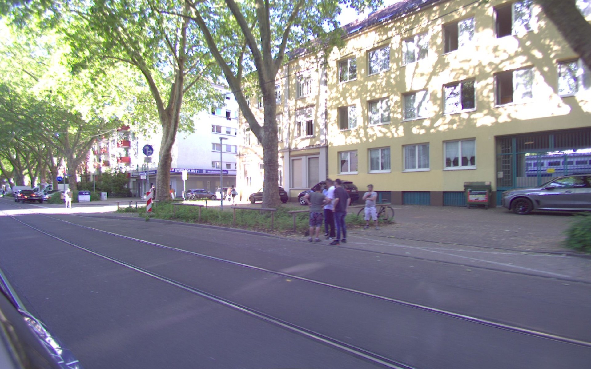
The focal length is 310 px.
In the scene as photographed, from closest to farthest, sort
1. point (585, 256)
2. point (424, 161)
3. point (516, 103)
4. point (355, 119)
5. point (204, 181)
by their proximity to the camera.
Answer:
point (585, 256), point (516, 103), point (424, 161), point (355, 119), point (204, 181)

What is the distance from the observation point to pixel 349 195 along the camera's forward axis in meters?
8.58

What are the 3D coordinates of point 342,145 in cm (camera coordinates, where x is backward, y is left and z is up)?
(-2377, -401, 285)

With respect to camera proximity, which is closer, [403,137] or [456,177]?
[456,177]

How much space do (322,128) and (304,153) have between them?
107 inches

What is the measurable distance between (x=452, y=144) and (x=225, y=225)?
14487 mm

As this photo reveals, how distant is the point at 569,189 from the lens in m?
12.6

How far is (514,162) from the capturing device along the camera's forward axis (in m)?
20.7

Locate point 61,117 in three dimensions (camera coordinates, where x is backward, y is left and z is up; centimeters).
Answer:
(-3472, 2594, 730)

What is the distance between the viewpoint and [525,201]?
13752 millimetres

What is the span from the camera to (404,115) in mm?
20739

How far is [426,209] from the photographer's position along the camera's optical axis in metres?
17.4

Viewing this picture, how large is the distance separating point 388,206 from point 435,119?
10.2 meters

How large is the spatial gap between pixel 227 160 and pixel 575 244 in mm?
45735

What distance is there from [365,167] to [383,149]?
1.71 m

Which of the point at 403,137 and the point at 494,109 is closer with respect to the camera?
the point at 494,109

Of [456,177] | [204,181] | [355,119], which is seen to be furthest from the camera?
[204,181]

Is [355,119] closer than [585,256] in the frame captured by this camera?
No

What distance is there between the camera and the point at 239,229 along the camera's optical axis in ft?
38.1

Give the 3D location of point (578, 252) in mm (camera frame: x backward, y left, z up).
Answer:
(-6466, -6051, -1417)

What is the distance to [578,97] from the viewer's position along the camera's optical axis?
14626 mm

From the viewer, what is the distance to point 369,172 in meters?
22.5

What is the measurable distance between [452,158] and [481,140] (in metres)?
1.91
